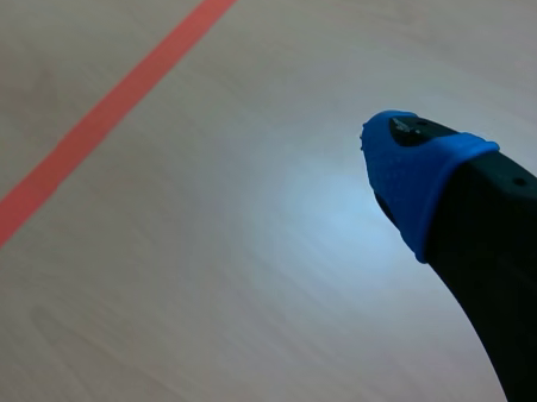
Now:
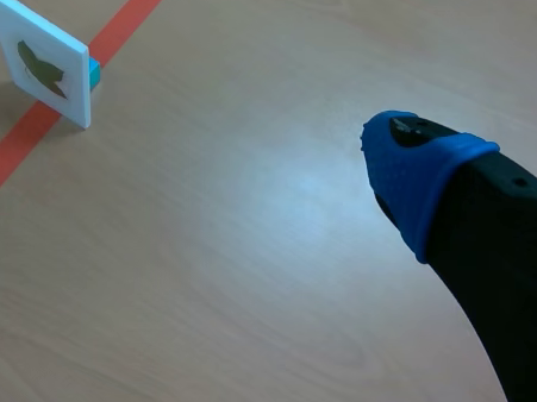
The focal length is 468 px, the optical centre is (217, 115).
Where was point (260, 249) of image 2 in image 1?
[315, 268]
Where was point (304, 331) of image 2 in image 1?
[355, 358]
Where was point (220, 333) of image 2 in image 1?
[270, 350]
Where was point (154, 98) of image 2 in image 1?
[218, 104]
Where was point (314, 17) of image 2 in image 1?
[385, 34]
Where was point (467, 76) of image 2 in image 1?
out of view
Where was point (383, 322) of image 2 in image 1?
[440, 359]
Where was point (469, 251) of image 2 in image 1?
on the gripper
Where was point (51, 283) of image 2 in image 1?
[106, 281]
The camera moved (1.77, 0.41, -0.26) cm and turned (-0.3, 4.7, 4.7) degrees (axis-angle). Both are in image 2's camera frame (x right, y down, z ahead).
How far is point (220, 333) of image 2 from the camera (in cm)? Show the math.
Same point in image 1: (270, 350)
Lens distortion: small
Corrected for the turn = (270, 350) rotated by (0.3, -4.7, -4.7) degrees = (250, 342)
Shift in x = 250 − 220 = 30 px
Pixels from centre = 250 − 217 = 33 px
Depth = (focal length × move right − pixels from centre × move ahead) ÷ shift = (468 × 1.77 − 33 × (-0.26)) ÷ 30 = (828.36 − (-8.58)) ÷ 30 = 836.94 ÷ 30 = 27.9 cm
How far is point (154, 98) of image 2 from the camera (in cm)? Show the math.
Same point in image 1: (218, 104)
Lens distortion: small
Corrected for the turn = (218, 104) rotated by (0.3, -4.7, -4.7) degrees = (179, 103)
Shift in x = 179 − 154 = 25 px
Pixels from centre = 179 − 217 = -38 px
Depth = (focal length × move right − pixels from centre × move ahead) ÷ shift = (468 × 1.77 − (-38) × (-0.26)) ÷ 25 = (828.36 − 9.88) ÷ 25 = 818.48 ÷ 25 = 32.7 cm
